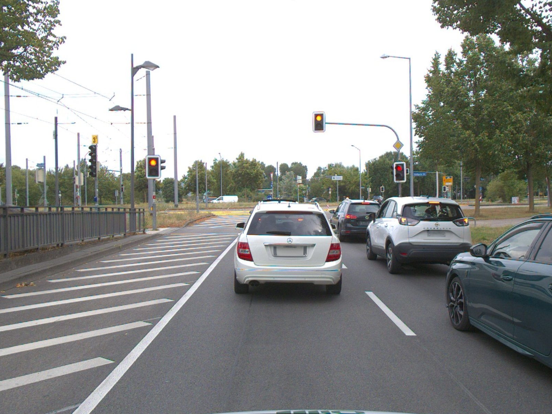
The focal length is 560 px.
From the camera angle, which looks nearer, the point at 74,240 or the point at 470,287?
the point at 470,287

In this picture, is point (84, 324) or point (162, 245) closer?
point (84, 324)

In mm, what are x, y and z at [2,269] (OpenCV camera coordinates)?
(-4946, 1079, 10230)

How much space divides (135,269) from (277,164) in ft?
94.2

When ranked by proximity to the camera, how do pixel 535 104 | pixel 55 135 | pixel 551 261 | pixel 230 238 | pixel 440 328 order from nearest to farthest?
1. pixel 551 261
2. pixel 440 328
3. pixel 535 104
4. pixel 55 135
5. pixel 230 238

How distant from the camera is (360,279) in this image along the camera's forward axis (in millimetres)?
10811

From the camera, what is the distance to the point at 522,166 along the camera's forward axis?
134 ft

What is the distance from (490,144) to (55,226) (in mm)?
27625

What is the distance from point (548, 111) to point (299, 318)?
8.48 m

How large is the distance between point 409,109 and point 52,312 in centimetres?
2958

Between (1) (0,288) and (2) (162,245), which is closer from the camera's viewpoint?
(1) (0,288)

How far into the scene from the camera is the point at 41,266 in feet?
37.0

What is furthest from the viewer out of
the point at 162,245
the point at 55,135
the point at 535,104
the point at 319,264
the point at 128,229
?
the point at 128,229

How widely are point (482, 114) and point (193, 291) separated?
96.1 feet

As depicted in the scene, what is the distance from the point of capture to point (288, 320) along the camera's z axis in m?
7.38

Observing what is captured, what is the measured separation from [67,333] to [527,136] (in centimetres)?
3912

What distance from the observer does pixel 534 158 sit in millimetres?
42876

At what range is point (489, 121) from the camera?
3511 cm

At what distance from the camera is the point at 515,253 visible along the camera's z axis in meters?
5.62

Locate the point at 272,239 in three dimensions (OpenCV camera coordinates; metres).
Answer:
(-0.05, 0.46, 8.34)

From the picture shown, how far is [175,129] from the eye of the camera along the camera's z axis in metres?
54.3

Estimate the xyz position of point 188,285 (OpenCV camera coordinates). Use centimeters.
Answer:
(-156, 133, 998)

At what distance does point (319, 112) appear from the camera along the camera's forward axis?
28075mm
